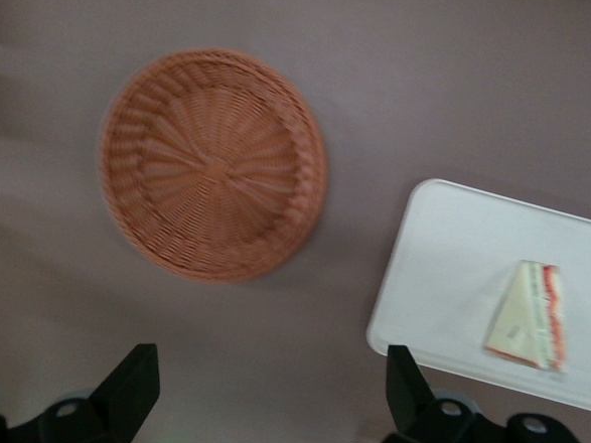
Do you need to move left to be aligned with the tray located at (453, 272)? no
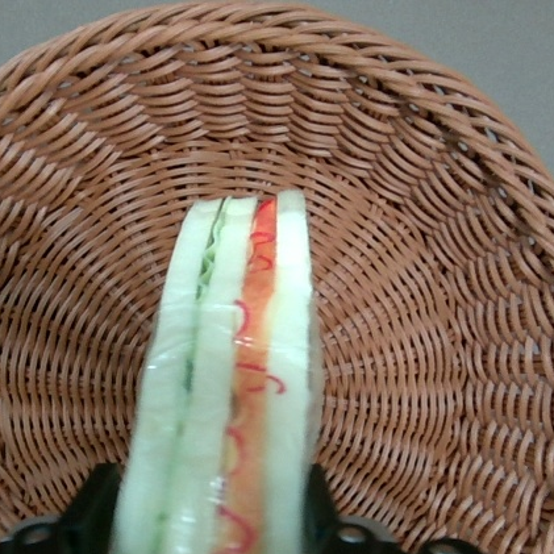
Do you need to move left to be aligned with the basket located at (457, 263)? no
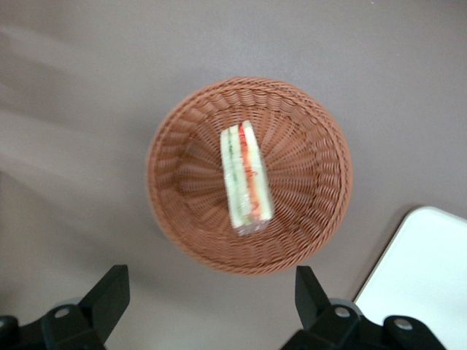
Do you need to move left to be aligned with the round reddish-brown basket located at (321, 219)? no
